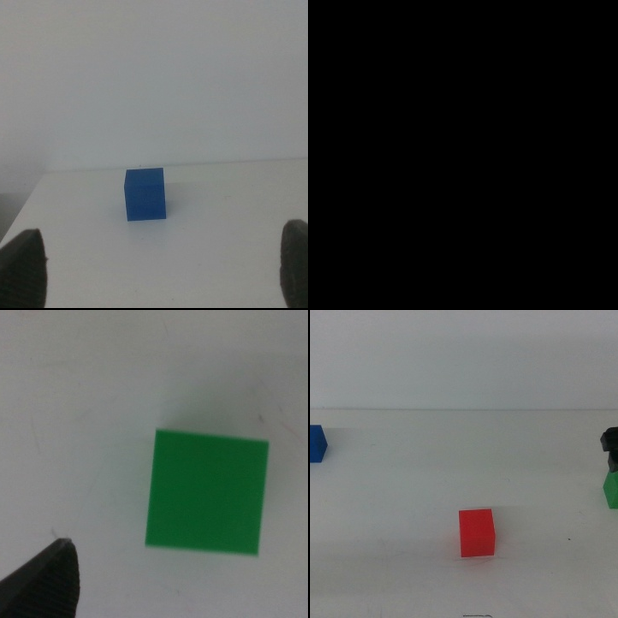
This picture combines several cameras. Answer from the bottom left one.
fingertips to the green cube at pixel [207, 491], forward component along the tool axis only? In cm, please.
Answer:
5.2
